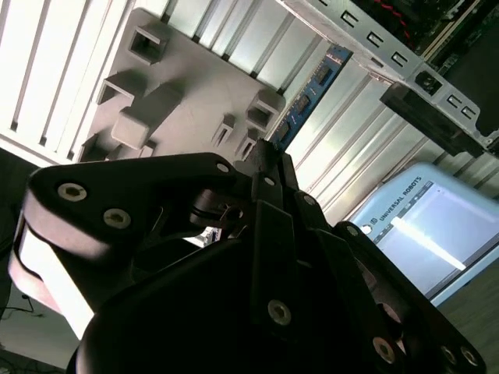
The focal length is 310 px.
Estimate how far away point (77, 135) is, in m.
0.425
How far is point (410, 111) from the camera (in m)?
0.251
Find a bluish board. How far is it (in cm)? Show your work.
Position in the image: (316, 90)
Edge pixels: (278, 145), (343, 47)
Apparent size = sqrt((343 - 278)**2 + (145 - 47)**2) = 118 px
Physical size ~ 5.7 cm
Depth = focal length * physical size / apparent size = 310 * 5.7 / 118 = 15.0 cm
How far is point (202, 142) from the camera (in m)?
0.417
